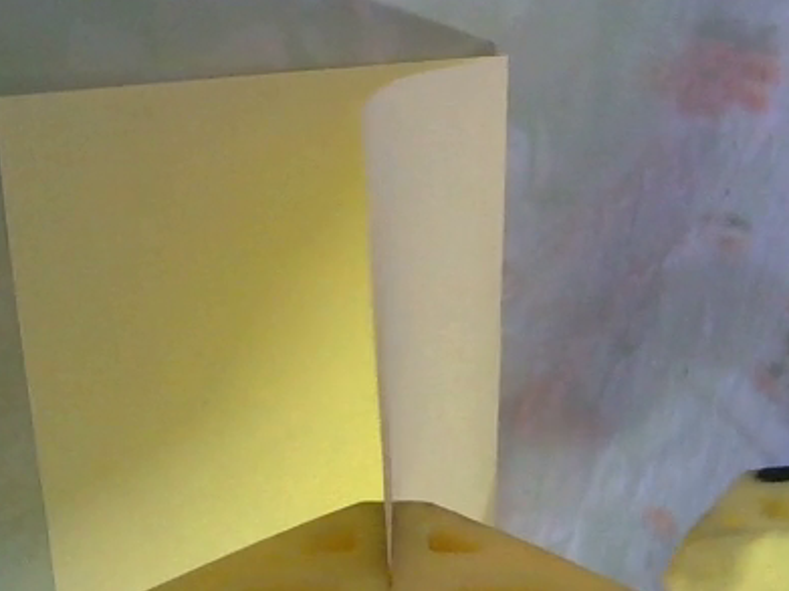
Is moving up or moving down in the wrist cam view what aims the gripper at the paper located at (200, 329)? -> Go up.
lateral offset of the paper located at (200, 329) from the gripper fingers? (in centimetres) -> Looks like 2.6 cm to the left.
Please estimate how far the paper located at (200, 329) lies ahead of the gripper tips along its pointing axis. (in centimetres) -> Something like 1.9 cm.
